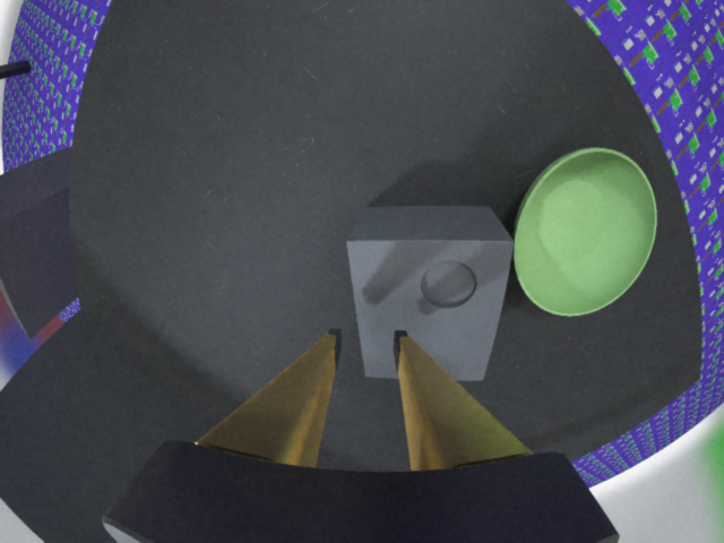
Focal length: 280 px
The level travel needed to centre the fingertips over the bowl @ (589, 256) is 15.1 cm.
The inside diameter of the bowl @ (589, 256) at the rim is 11.6 cm.
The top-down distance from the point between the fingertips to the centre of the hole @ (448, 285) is 4.9 cm.
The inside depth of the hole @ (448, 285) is 0.4 cm.
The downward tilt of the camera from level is 58 degrees.
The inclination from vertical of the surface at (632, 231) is 40 degrees.
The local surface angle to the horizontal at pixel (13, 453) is 90 degrees.
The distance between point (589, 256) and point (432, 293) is 14.2 cm.
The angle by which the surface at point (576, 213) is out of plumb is 90 degrees.
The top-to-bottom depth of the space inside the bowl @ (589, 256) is 3.2 cm.
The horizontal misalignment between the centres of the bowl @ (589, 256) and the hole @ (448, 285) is 10.4 cm.
